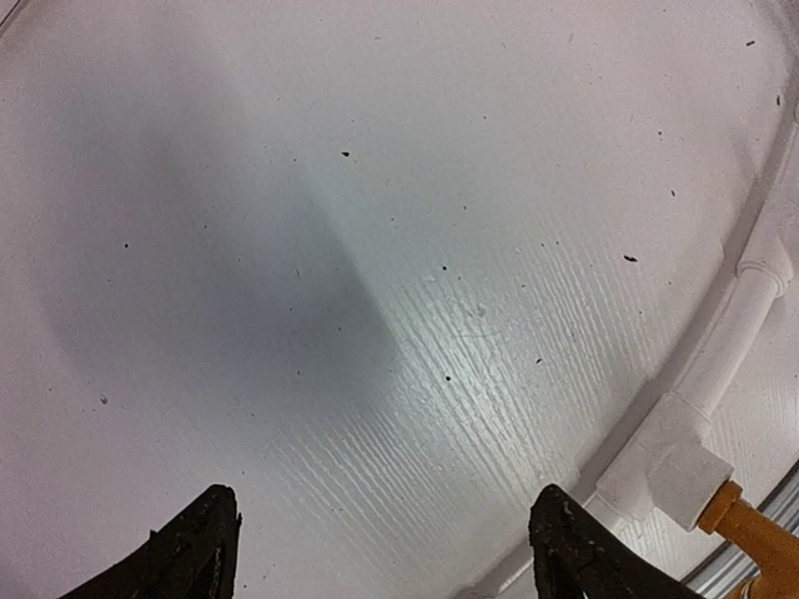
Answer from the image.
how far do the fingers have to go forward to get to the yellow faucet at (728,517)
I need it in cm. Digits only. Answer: 1.2
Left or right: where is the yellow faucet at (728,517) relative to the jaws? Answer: right
